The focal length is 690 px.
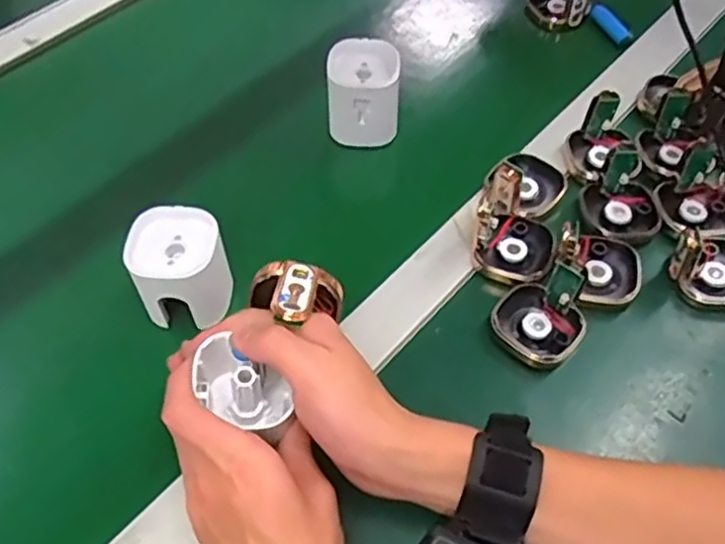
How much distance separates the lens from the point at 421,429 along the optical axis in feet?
1.132

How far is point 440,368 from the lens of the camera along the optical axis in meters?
0.437

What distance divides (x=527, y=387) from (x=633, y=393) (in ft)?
0.220

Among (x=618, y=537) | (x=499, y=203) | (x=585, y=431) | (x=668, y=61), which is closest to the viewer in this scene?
(x=618, y=537)

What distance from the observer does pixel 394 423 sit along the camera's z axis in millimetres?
340

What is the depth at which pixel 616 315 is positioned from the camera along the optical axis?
459 millimetres

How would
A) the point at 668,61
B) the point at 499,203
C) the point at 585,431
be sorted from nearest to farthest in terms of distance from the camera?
1. the point at 585,431
2. the point at 499,203
3. the point at 668,61

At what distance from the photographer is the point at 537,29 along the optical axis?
659mm

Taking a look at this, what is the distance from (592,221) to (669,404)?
0.456 ft

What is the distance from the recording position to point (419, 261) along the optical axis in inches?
18.97

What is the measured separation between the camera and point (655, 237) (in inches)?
19.38

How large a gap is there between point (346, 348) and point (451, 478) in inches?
3.22

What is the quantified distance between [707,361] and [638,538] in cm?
16.9

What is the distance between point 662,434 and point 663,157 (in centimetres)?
23.1

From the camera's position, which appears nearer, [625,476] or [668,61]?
[625,476]

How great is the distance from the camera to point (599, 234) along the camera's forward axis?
1.587 ft

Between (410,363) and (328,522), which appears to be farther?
(410,363)

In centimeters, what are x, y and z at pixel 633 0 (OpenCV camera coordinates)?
(26.7, -26.8, 67.9)

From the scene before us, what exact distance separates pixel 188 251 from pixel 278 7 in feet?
1.704

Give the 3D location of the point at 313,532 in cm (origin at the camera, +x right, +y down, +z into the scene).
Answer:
(-2.4, 12.4, 32.8)

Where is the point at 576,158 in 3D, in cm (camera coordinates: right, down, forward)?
(16.7, -8.9, 53.9)

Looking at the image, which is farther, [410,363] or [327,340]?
[410,363]

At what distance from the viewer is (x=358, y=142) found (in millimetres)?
551
